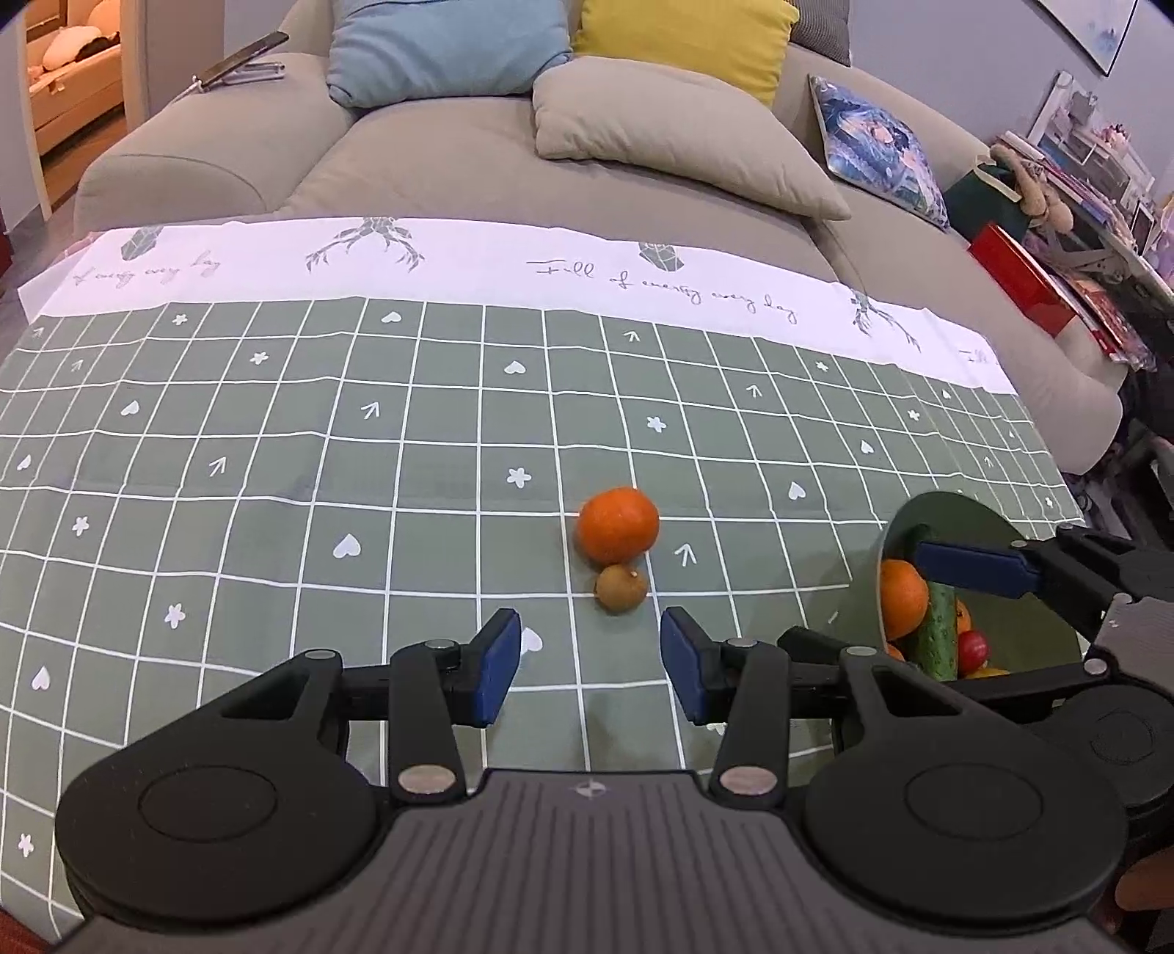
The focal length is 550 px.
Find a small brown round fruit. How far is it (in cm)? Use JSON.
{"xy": [621, 588], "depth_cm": 27.2}
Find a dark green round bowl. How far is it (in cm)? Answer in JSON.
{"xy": [1028, 632], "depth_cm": 27.5}
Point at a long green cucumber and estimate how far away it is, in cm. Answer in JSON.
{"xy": [940, 632], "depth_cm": 25.8}
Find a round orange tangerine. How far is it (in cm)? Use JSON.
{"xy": [618, 524], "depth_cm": 27.5}
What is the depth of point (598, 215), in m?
0.551
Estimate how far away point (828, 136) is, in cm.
86.3
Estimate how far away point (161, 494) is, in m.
0.254
